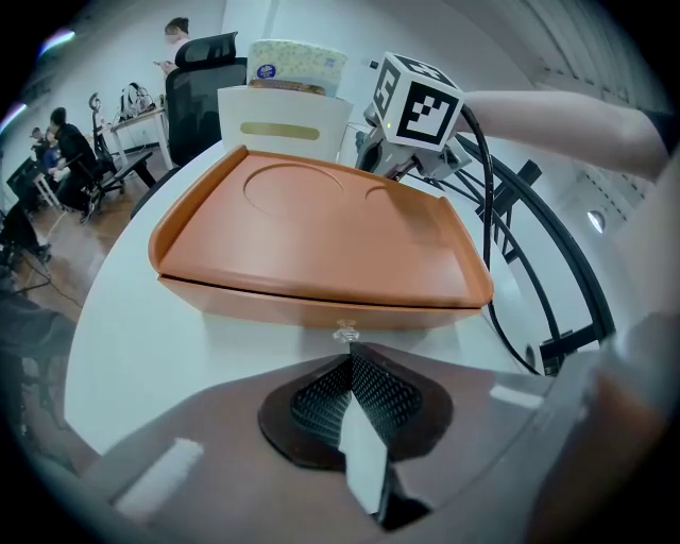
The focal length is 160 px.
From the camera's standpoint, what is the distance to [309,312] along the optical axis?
0.114 meters

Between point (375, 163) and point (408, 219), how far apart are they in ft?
0.396

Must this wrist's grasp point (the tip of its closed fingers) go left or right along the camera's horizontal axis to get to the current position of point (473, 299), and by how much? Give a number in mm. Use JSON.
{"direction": "right", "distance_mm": 101}

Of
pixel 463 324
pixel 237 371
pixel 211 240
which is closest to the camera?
pixel 211 240

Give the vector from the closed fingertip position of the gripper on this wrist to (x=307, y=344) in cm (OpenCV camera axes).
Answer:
(-4.0, 1.2, 2.1)

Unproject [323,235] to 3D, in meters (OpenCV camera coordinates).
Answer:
(-0.013, -0.023, 0.103)

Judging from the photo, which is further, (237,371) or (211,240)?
(237,371)

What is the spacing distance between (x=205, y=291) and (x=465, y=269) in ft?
0.710

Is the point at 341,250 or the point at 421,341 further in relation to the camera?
the point at 421,341

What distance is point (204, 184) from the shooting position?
8.7 centimetres

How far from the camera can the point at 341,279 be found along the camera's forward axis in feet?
0.296

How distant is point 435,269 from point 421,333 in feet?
0.306

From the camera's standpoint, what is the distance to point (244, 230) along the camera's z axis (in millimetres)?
88

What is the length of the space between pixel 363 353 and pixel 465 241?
148 millimetres

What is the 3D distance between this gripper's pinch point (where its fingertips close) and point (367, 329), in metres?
0.045

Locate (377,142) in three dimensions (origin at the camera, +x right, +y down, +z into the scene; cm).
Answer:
(4.6, -17.2, 18.2)

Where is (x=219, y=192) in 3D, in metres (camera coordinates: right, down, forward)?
(-0.094, -0.059, 0.097)

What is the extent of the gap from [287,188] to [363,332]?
0.487 feet

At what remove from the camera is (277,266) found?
0.083 meters

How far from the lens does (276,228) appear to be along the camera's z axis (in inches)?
3.76

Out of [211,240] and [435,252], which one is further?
[435,252]

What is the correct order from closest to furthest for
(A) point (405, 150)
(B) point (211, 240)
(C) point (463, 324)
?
(B) point (211, 240) → (A) point (405, 150) → (C) point (463, 324)

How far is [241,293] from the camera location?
0.295 feet

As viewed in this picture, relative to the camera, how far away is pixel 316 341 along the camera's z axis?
13.4cm

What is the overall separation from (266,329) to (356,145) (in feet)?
1.008

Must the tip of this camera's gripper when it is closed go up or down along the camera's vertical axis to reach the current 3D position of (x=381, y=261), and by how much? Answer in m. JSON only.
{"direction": "up", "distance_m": 0.059}

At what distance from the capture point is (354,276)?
0.094m
